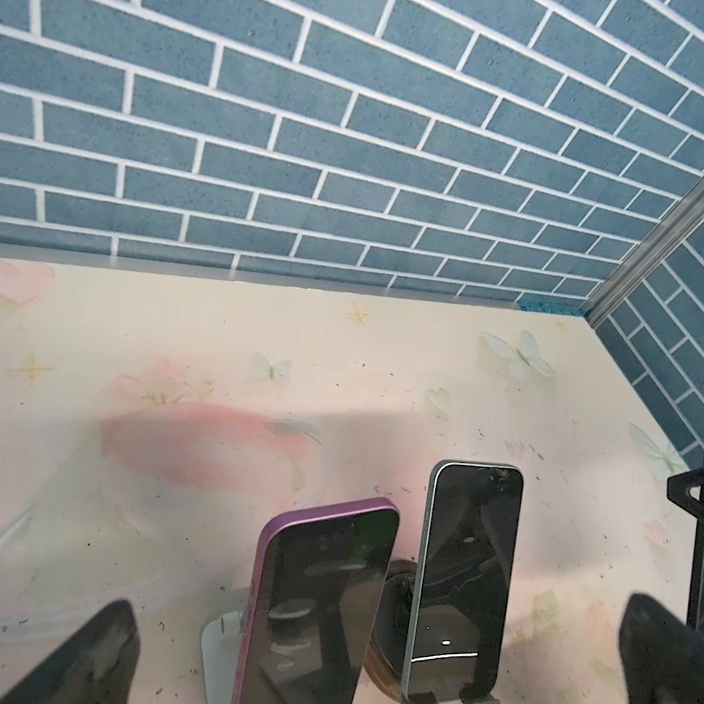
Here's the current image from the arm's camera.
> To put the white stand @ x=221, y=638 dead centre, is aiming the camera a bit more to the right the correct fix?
No
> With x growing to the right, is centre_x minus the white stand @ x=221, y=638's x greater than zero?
Yes
